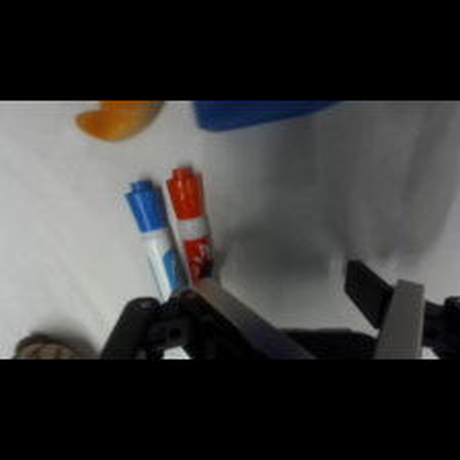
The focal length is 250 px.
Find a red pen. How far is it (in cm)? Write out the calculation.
Position in the image: (183, 187)
Edge pixels: (179, 227), (205, 221)
Apparent span = √((205 − 179)² + (227 − 221)²) = 27 px
Real span ≈ 1.6 cm
Depth = focal length × real span ÷ apparent span = 250 × 1.6 ÷ 27 = 14.8 cm
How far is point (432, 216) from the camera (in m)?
0.14
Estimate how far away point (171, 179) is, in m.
0.14
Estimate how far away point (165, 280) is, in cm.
14.5
